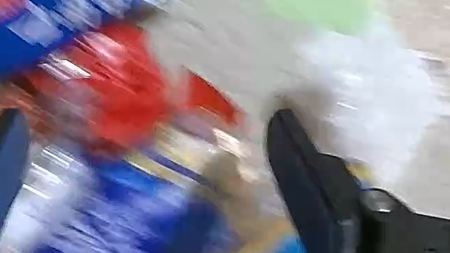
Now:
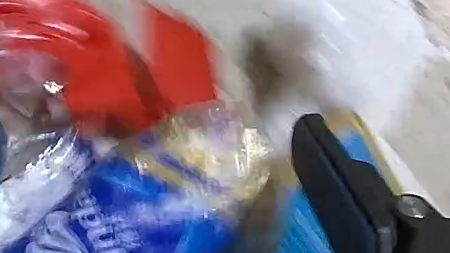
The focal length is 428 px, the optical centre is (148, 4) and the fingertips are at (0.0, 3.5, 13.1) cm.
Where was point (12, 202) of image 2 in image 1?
[40, 210]
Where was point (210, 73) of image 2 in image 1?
[240, 125]
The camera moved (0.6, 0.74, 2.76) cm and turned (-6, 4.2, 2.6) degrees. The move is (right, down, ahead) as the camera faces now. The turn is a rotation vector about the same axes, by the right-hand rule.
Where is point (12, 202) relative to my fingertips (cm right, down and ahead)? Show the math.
Match in image 1: (40, 210)
Lens distortion: too large to triangulate
Depth by eye: about 12.1 cm
Right of the camera: about -4.4 cm
Down from the camera: about 6.3 cm
Offset = (right, down, depth) - fingertips = (-4.4, 6.3, 12.1) - (0.0, 3.5, 13.1) = (-4.4, 2.8, -1.0) cm
If I closed now, would that point be between the fingertips? no
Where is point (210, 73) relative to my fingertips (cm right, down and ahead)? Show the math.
Match in image 1: (240, 125)
Lens distortion: small
Corrected for the turn = (240, 125) rotated by (6, -4.2, -2.6) degrees = (210, 73)
Parallax in x = 210 - 210 = 0 px, too small to triangulate
Depth by eye: about 15.4 cm
Right of the camera = (x - centre x) * depth / focal length = (210 - 148) * 15.4 / 428 = 2.2 cm
Down from the camera = (y - centre y) * depth / focal length = (73 - 4) * 15.4 / 428 = 2.5 cm
Offset = (right, down, depth) - fingertips = (2.2, 2.5, 15.4) - (0.0, 3.5, 13.1) = (2.2, -1.0, 2.3) cm
If I closed now, would that point be between the fingertips? no
